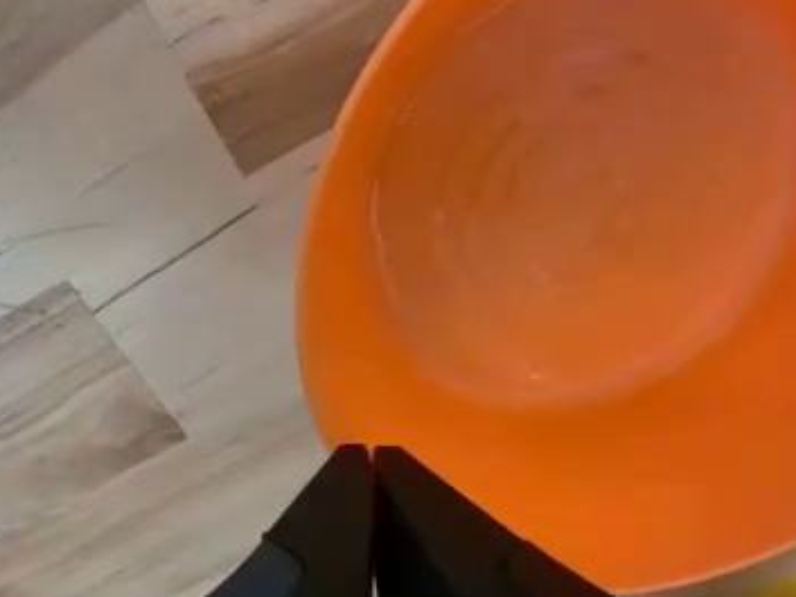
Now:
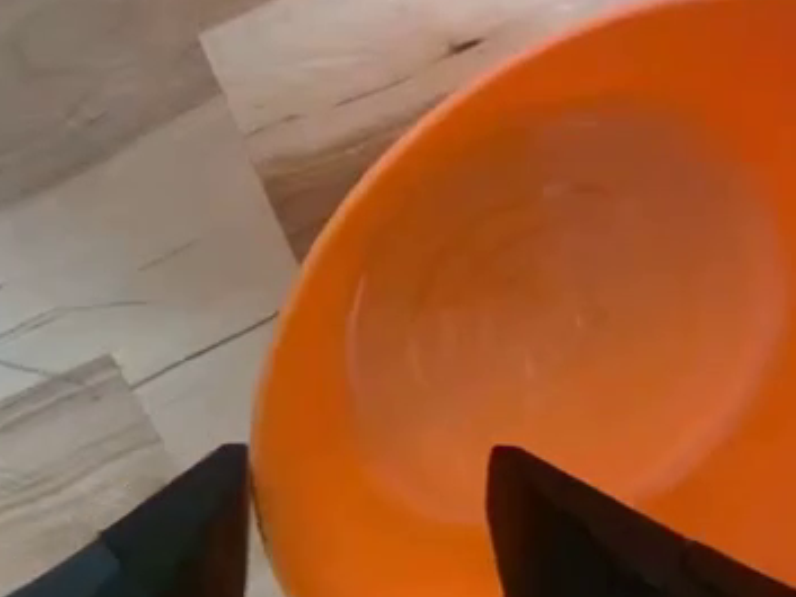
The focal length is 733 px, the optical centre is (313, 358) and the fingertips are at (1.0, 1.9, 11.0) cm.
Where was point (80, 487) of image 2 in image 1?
[57, 415]
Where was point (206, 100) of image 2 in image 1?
[126, 9]
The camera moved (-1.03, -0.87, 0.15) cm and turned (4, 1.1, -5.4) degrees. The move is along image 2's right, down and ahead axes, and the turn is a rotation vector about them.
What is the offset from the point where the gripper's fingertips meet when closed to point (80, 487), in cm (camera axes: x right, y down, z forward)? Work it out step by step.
Same point in image 1: (57, 415)
Lens distortion: small
With the camera's turn undone = (57, 415) rotated by (-4, -1.1, 5.4) degrees = (33, 442)
Shift in x = 33 - 80 = -47 px
Pixels from centre = 33 - 313 = -280 px
Depth = (focal length * move right - pixels from centre * move ahead) / shift = (733 * (-1.03) - (-280) * 0.15) / (-47) = (-754.99 - (-42)) / (-47) = -712.99 / (-47) = 15.2 cm
Right of the camera = (x - centre x) * depth / focal length = (80 - 313) * 15.2 / 733 = -4.8 cm
Down from the camera = (y - centre y) * depth / focal length = (487 - 358) * 15.2 / 733 = 2.7 cm
Offset = (right, down, depth) - fingertips = (-4.8, 2.7, 15.2) - (1.0, 1.9, 11.0) = (-5.8, 0.8, 4.2) cm
Is that point where the fingertips would close? no
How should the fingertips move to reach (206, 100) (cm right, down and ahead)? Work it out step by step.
Same point in image 1: (126, 9)
Lens distortion: small
With the camera's turn undone = (126, 9) rotated by (-4, -1.1, 5.4) degrees = (147, 52)
Shift in x = 147 - 206 = -59 px
Pixels from centre = 147 - 313 = -166 px
Depth = (focal length * move right - pixels from centre * move ahead) / shift = (733 * (-1.03) - (-166) * 0.15) / (-59) = (-754.99 - (-24.9)) / (-59) = -730.09 / (-59) = 12.4 cm
Right of the camera = (x - centre x) * depth / focal length = (206 - 313) * 12.4 / 733 = -1.8 cm
Down from the camera = (y - centre y) * depth / focal length = (100 - 358) * 12.4 / 733 = -4.4 cm
Offset = (right, down, depth) - fingertips = (-1.8, -4.4, 12.4) - (1.0, 1.9, 11.0) = (-2.8, -6.3, 1.4) cm
Is that point where the fingertips would close? no
